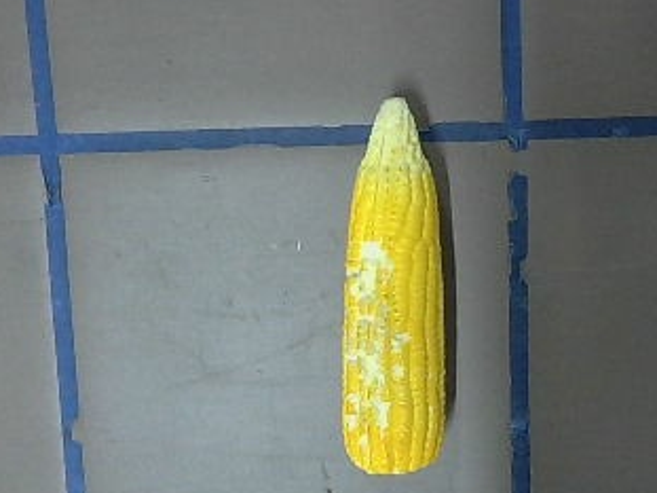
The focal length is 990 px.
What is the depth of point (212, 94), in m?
0.497
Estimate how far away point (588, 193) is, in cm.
50.5
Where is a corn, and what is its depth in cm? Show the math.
Pixel: (391, 278)
Opposite edges: (393, 98), (393, 472)
Apparent size = 472 - 98 = 374 px
Real size: about 18.1 cm
Distance = focal length * real size / apparent size = 990 * 18.1 / 374 = 47.9 cm
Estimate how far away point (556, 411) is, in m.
0.528
